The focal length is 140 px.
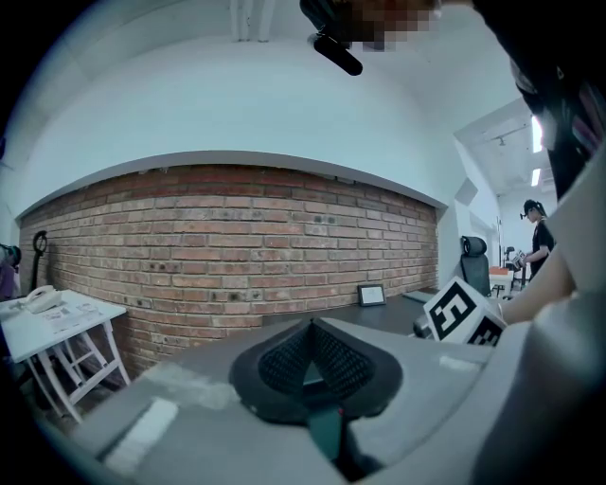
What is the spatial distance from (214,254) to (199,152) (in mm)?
415

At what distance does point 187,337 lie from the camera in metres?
0.47

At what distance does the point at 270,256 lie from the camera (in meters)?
0.60

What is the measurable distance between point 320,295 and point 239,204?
1.810 ft

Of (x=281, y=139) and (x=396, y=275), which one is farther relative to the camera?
(x=396, y=275)

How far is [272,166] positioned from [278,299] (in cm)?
58.8

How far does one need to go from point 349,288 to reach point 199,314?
0.71 metres

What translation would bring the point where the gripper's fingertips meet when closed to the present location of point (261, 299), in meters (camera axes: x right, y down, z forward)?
(-0.195, 0.186, 0.466)

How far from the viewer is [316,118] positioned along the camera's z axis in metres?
0.55

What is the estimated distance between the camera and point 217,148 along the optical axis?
43.1 centimetres

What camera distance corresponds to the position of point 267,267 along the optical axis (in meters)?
0.59

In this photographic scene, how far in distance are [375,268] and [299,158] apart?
67.2 centimetres

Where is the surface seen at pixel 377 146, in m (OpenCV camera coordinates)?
(0.390, -0.532, 0.638)

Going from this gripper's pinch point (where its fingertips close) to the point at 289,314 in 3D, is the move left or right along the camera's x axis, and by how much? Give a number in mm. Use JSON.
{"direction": "left", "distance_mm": 80}

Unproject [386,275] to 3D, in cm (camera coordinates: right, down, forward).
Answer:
(48.0, 18.3, 76.7)

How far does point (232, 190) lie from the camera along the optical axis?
566mm

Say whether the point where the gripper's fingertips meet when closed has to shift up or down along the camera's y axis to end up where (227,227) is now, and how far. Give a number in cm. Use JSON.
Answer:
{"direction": "up", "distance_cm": 12.2}

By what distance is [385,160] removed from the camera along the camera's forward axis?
64.7 cm

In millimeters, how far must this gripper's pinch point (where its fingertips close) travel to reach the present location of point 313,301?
571

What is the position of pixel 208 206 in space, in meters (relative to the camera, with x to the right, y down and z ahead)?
(-0.415, -0.164, 0.536)

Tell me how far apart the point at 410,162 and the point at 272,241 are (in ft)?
3.16

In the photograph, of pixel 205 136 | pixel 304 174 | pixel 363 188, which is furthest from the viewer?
pixel 363 188

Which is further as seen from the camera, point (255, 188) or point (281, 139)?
point (255, 188)

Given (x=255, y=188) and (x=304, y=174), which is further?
(x=304, y=174)

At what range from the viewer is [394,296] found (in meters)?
0.75

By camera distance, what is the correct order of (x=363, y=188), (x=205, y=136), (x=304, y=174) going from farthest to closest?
(x=363, y=188)
(x=304, y=174)
(x=205, y=136)

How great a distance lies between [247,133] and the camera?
0.46 meters
